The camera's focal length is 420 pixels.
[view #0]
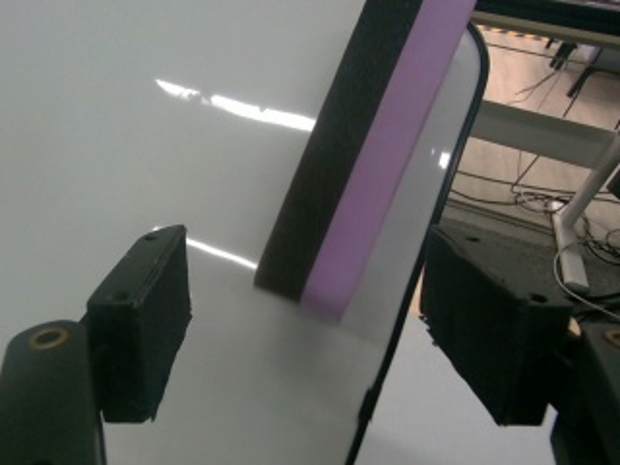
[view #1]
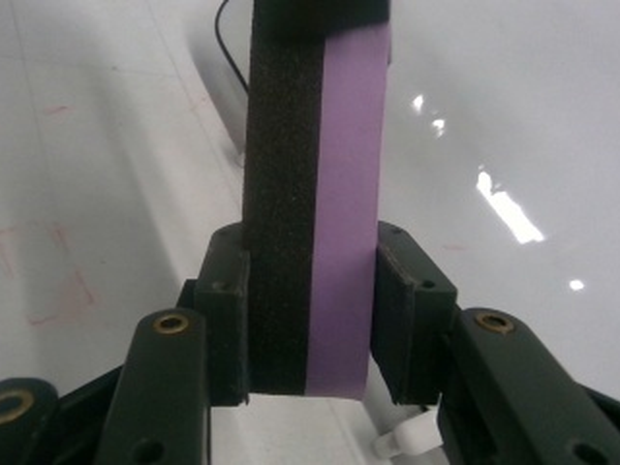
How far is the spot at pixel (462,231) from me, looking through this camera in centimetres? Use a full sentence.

Looking through the camera, the spot at pixel (462,231) is about 19.8 cm away.

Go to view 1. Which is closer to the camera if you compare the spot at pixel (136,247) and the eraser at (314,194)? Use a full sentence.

Of the spot at pixel (136,247) and the eraser at (314,194), the camera is closer to the eraser at (314,194).

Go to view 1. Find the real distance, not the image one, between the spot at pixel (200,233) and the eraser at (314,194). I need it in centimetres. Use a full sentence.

The 3D distance between the spot at pixel (200,233) and the eraser at (314,194) comes to 13.3 cm.

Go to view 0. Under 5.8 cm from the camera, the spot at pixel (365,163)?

nope

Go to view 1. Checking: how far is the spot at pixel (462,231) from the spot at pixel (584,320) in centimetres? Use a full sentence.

The real-world distance between the spot at pixel (462,231) and the spot at pixel (584,320) is approximately 5.7 cm.

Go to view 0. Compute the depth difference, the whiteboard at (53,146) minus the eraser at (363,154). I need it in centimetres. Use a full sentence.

The camera's distance to the whiteboard at (53,146) is greater than its distance to the eraser at (363,154) by 4.1 cm.

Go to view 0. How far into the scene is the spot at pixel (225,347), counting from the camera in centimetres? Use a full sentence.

The spot at pixel (225,347) has a depth from the camera of 17.2 cm.

